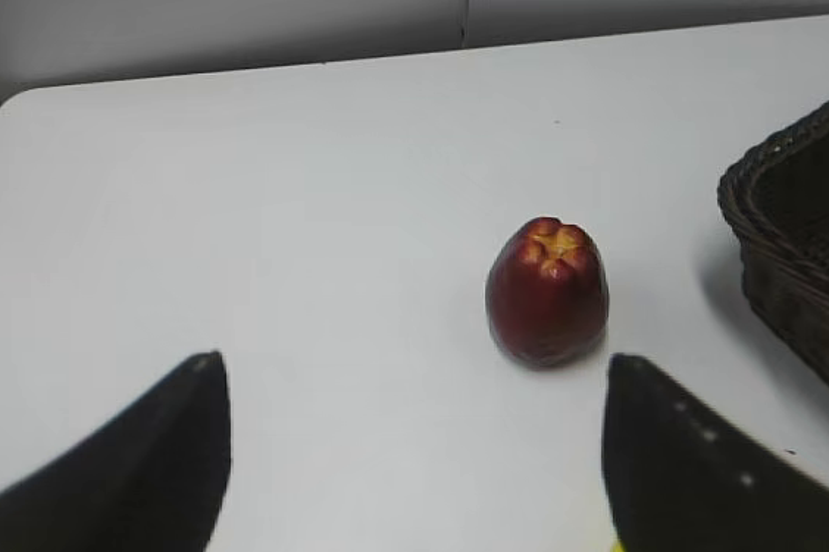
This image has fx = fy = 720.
Query: How far off is the apple at <546, 292> from whoever took this picture in inches? Leave out the unit.
Result: 15.2
Query: Does the apple at <546, 292> fit in 7 inches of space side to side?
Result: yes
